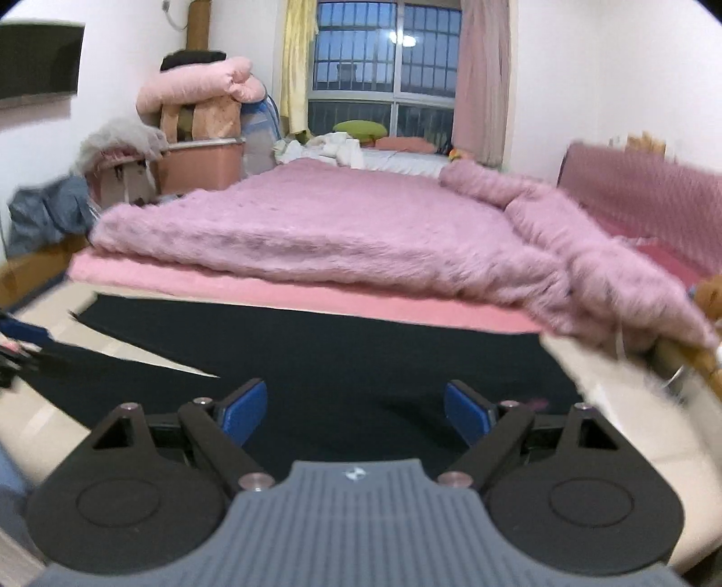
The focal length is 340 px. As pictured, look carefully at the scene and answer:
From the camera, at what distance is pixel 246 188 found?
4.767 feet

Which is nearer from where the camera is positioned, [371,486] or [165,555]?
[165,555]

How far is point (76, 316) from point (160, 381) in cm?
36.1

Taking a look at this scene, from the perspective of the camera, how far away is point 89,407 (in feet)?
1.092

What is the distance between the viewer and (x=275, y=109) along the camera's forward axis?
2155 mm

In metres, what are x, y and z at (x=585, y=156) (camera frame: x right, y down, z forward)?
(1.557, -1.008, 1.767)

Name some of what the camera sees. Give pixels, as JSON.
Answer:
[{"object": "window", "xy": [384, 63]}, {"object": "pink bed", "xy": [316, 217]}]

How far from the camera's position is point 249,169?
2.280 m

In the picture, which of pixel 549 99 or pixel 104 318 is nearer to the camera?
pixel 104 318

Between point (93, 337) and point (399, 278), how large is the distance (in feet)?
1.991

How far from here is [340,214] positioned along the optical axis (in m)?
0.999

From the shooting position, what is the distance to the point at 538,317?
0.622m

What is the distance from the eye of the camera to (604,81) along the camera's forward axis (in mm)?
1627

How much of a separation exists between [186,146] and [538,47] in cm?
260.8

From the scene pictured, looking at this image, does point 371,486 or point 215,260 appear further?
point 215,260

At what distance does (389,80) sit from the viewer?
2599mm

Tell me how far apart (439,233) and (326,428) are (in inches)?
27.89

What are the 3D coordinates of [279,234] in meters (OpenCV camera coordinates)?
(-0.166, -0.146, 0.688)
